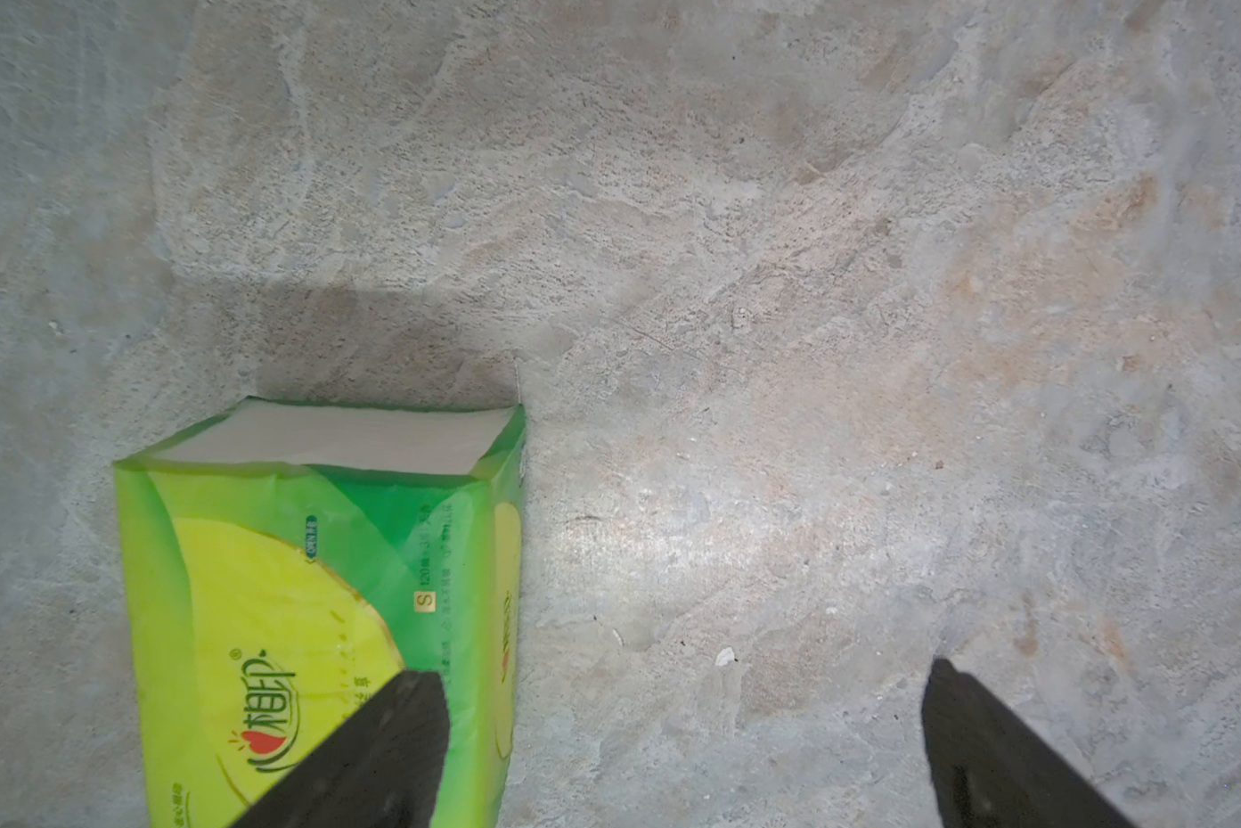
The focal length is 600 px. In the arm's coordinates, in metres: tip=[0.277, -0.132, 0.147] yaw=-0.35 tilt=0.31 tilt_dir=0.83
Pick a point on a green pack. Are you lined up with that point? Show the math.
Green pack: pixel (322, 530)
Where the gripper would land: (646, 428)
Error right in the picture ≈ -0.088 m
Error up in the picture ≈ -0.002 m
Picture right, in the arm's axes = (cos(yaw), sin(yaw)) = (cos(-0.35), sin(-0.35)) = (0.939, -0.343)
Picture up, in the arm's axes = (-sin(yaw), cos(yaw)) = (0.343, 0.939)
Move = error right × picture right + error up × picture up = -0.088 × (0.939, -0.343) + (-0.002) × (0.343, 0.939) = (-0.083, 0.028) m
Goal = tip + move = (0.277, -0.132) + (-0.083, 0.028) = (0.194, -0.104) m
Distance to move = √((-0.083)² + 0.028²) = 0.088 m
Lined up (within 0.02 m)? 0.088 ≥ 0.02, so no
